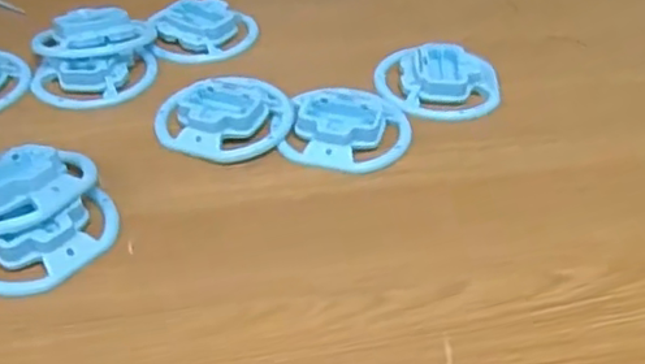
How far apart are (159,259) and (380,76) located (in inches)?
10.60

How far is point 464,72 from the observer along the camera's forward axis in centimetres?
62.8

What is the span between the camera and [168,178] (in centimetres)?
52.8

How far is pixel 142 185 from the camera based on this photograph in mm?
522

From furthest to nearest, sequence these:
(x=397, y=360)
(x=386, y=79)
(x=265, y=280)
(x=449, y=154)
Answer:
1. (x=386, y=79)
2. (x=449, y=154)
3. (x=265, y=280)
4. (x=397, y=360)

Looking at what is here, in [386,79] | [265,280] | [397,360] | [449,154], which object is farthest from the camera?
[386,79]

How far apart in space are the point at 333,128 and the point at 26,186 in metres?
0.219

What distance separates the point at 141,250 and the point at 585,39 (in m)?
0.511

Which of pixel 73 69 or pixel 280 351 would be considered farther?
pixel 73 69

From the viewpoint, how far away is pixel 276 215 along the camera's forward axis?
50.1 cm

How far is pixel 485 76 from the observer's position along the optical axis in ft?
2.064

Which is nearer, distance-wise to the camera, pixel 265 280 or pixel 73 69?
pixel 265 280

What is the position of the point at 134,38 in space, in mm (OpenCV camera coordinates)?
(-164, -126, 647)

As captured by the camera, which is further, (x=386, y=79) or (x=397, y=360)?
(x=386, y=79)

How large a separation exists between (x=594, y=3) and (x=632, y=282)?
15.41 inches

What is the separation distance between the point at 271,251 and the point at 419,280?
0.095m

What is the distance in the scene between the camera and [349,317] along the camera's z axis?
44.1cm

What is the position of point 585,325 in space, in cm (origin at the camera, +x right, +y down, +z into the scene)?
(15.4, 8.4, 44.8)

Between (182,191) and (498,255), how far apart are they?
8.50 inches

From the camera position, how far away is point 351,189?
526 mm

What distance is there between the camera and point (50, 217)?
46.4 centimetres

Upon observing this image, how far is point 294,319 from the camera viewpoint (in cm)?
43.9

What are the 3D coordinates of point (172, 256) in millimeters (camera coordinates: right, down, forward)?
(-95, 48, 471)
